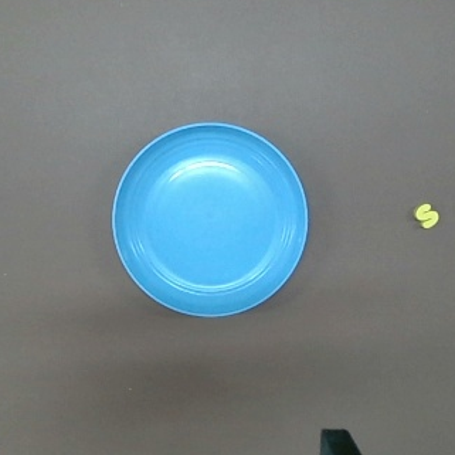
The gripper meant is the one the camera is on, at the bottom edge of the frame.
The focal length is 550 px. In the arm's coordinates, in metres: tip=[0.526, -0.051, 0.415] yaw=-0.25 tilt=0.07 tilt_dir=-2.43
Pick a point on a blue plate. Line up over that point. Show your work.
Blue plate: at (209, 218)
Spot straight below the gripper: (200, 237)
Error right in the picture: about 0.010 m
Error up in the picture: about 0.019 m
Picture right, in the arm's axes = (cos(yaw), sin(yaw)) = (cos(-0.25), sin(-0.25)) = (0.969, -0.247)
Picture up, in the arm's axes = (-sin(yaw), cos(yaw)) = (0.247, 0.969)
Move = error right * picture right + error up * picture up = 0.010 * (0.969, -0.247) + 0.019 * (0.247, 0.969) = (0.014, 0.016) m
Goal = tip + move = (0.526, -0.051) + (0.014, 0.016) = (0.540, -0.035) m
Distance to move = sqrt(0.014^2 + 0.016^2) = 0.021 m
Lined up before moving (within 0.02 m)? 0.021 >= 0.02, so no
